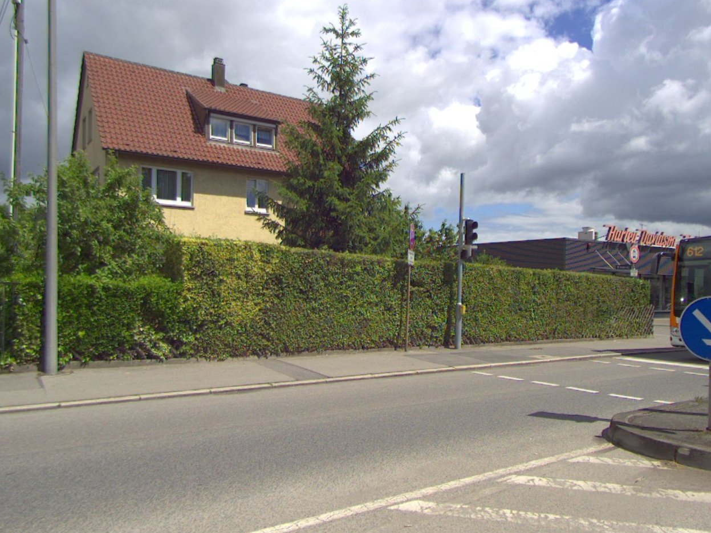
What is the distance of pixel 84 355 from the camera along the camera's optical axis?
363 inches

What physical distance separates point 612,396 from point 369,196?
11.1 meters

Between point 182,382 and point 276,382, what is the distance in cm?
142

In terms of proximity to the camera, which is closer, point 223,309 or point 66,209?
point 66,209

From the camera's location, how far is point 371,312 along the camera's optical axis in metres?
12.7

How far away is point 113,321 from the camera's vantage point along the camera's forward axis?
9.46m

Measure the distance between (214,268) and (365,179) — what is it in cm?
642

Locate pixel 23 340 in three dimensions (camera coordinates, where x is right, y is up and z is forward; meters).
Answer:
(-5.23, -1.12, 8.67)

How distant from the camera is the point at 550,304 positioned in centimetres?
1670

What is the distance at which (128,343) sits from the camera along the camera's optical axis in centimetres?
977

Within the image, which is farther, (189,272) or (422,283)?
(422,283)

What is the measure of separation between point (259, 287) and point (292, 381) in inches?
104

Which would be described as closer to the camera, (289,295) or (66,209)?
(66,209)

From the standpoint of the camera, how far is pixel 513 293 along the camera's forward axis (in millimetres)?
15699

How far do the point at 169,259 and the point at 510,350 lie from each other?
8034 mm

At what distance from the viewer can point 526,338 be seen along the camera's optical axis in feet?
52.8

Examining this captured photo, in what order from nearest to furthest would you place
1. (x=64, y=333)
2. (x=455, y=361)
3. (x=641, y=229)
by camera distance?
(x=64, y=333) → (x=455, y=361) → (x=641, y=229)

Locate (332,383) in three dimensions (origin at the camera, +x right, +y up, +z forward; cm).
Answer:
(-37, -177, 875)

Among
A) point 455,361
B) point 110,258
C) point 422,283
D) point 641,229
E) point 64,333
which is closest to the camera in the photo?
point 64,333

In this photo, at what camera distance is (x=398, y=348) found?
12588mm

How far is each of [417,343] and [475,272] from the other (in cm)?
255

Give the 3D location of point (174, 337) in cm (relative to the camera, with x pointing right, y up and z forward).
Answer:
(-331, -126, 1018)

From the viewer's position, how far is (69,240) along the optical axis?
31.2 feet
